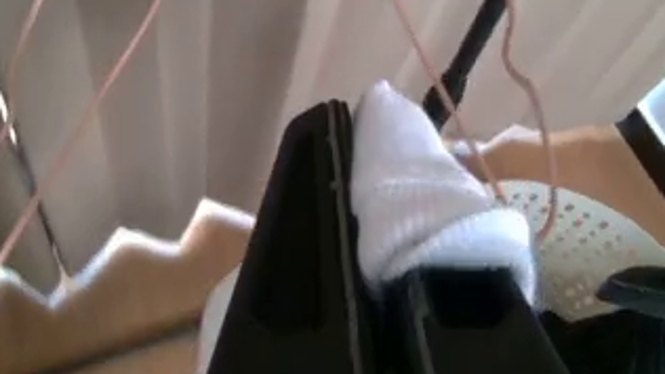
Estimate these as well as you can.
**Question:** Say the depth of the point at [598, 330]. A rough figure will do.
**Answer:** 120 cm

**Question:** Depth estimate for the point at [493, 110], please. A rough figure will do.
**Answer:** 149 cm

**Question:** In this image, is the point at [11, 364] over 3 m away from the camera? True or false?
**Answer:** False

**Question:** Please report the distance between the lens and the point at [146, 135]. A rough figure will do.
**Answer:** 106 cm

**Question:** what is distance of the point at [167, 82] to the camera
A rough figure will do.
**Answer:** 95 cm

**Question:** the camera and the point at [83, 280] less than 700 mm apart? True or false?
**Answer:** False

